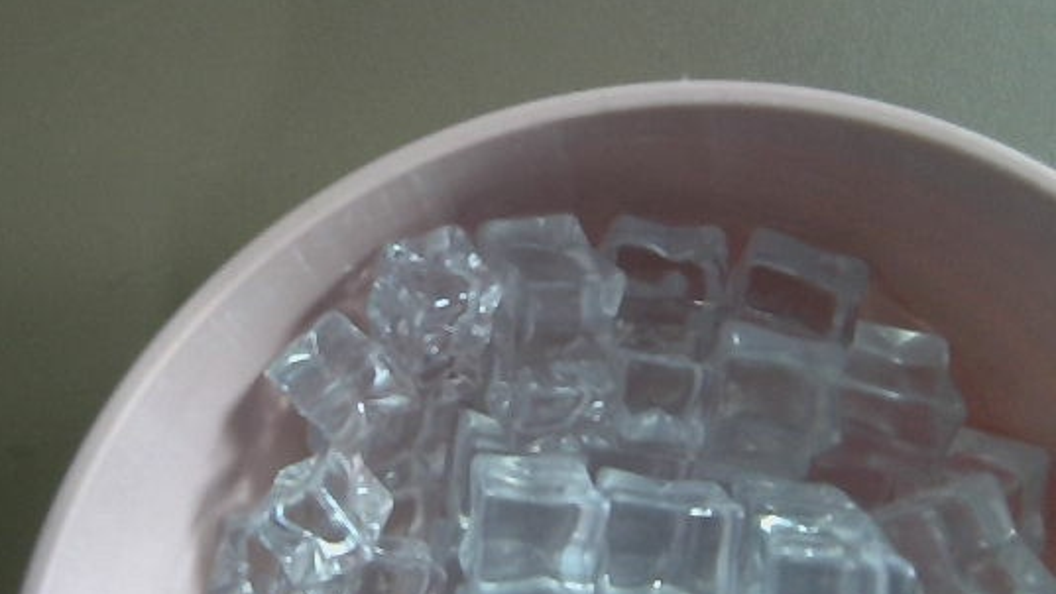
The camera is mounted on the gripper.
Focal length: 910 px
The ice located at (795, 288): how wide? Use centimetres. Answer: Approx. 1.7 cm.
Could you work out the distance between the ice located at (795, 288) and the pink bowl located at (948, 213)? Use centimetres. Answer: Approx. 3.7 cm.
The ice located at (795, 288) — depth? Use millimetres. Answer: Approx. 178 mm.
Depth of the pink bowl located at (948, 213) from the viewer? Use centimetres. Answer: Approx. 14.6 cm.
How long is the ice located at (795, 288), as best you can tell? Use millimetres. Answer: Approx. 24 mm.
